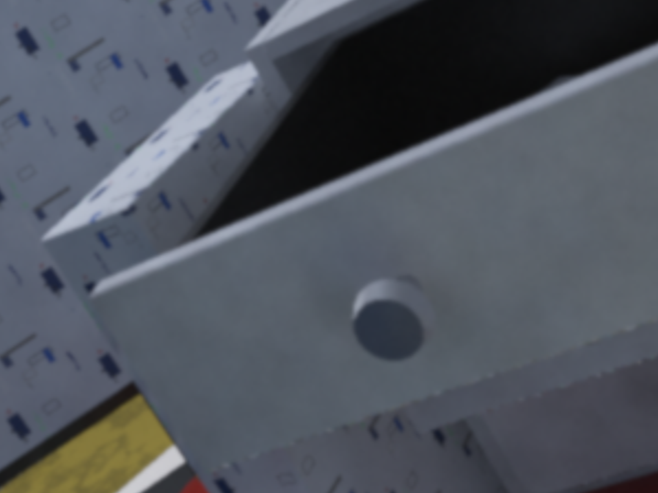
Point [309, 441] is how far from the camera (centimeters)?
73 cm
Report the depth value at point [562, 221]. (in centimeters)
48 cm
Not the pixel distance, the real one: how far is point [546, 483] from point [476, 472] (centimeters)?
4 cm
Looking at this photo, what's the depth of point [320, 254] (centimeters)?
51 cm
